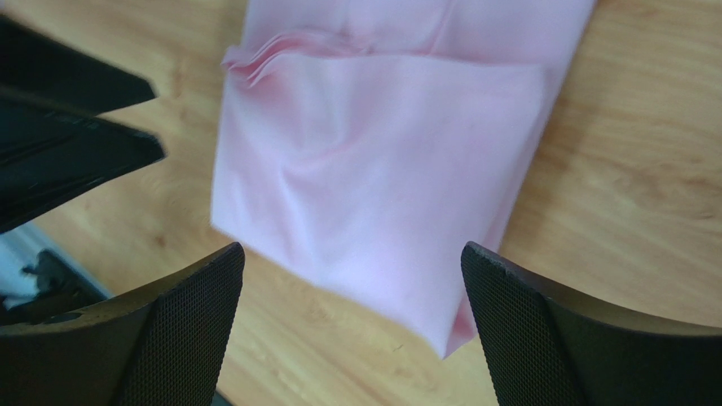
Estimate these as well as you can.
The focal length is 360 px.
Not the pixel distance, the real one: how far is the point at [360, 356] from the point at [580, 250]? Measure in centimetres. Reply in plain English.
From the point at [360, 356] to the point at [580, 250] it is 18.5cm.

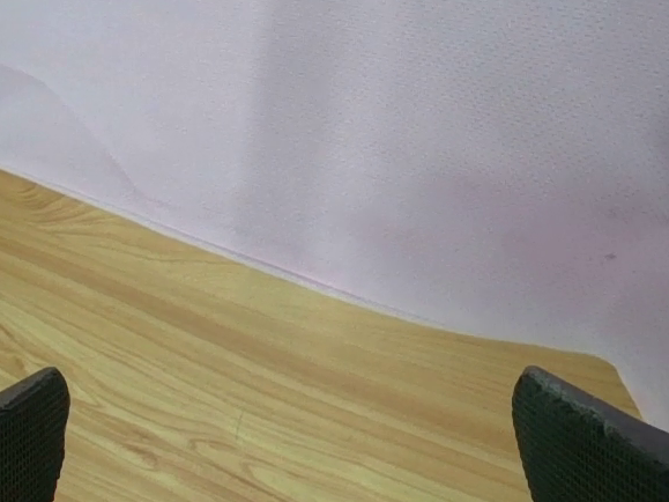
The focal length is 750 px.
Not the pixel distance, the real one: how far is the point at [246, 69] from the point at [103, 382]? Measure in centimetres. Reply in plain English.
From the point at [246, 69] to the point at [103, 382] it is 14.4cm.

